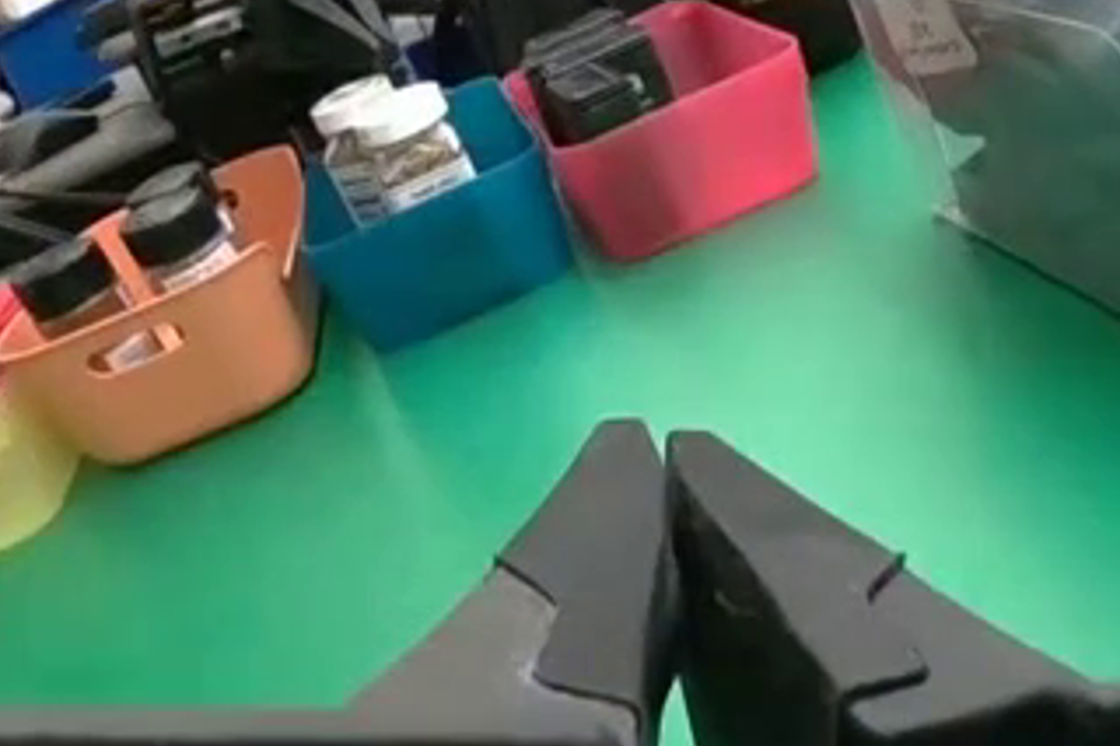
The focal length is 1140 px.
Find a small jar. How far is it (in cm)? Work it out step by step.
Pixel: (411, 141)
Opposite edges: (388, 98), (432, 197)
Size in pixels = sqrt((432 - 388)**2 + (197 - 98)**2) = 108 px
True size ~ 5.2 cm
Depth = focal length * true size / size in pixels = 1140 * 5.2 / 108 = 54.9 cm
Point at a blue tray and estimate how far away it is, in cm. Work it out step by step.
Pixel: (449, 257)
Opposite edges: (321, 276), (543, 164)
Size in pixels = sqrt((543 - 321)**2 + (276 - 164)**2) = 249 px
True size ~ 11.9 cm
Depth = focal length * true size / size in pixels = 1140 * 11.9 / 249 = 54.5 cm
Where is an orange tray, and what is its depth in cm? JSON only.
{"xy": [232, 323], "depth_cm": 54.3}
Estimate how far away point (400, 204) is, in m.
0.550
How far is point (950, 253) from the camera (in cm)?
44.4
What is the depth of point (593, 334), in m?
0.507
